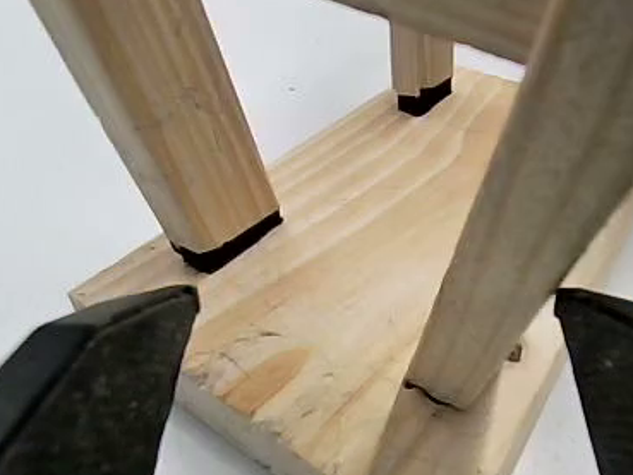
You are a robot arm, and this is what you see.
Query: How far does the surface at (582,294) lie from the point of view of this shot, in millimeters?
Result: Depth: 83 millimeters.
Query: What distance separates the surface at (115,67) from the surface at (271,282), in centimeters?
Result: That's roughly 7.7 centimeters.
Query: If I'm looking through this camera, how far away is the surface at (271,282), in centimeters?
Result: 17.0 centimeters, roughly.
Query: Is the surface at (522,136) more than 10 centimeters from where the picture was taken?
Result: no
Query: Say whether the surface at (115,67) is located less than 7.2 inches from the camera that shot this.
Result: yes
